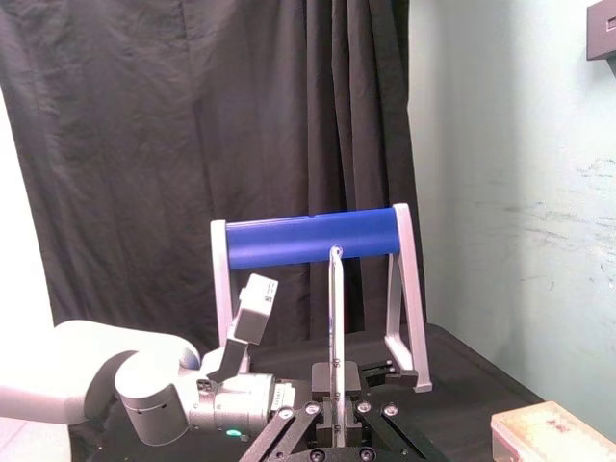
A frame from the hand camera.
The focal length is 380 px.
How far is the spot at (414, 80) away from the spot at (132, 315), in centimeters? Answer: Roughly 128.5 cm
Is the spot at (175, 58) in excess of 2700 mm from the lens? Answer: Nope
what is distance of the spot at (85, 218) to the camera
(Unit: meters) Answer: Roughly 1.316 m
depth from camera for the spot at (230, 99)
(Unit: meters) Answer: Roughly 1.197 m
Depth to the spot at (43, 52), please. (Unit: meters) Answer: Roughly 1.269 m
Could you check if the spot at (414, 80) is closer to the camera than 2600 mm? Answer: Yep
